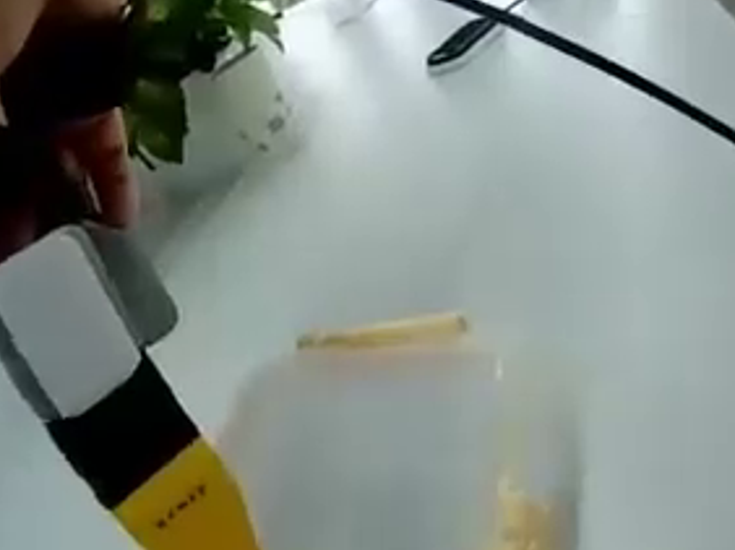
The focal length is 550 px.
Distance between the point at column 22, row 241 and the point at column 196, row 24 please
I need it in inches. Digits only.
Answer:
18.7
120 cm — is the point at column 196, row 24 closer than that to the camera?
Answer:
yes
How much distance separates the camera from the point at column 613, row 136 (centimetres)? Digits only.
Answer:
33.4
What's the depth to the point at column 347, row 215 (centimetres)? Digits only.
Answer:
41.4
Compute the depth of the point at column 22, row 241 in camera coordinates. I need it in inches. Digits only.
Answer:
4.1
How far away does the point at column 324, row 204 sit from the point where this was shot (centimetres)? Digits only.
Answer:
44.6
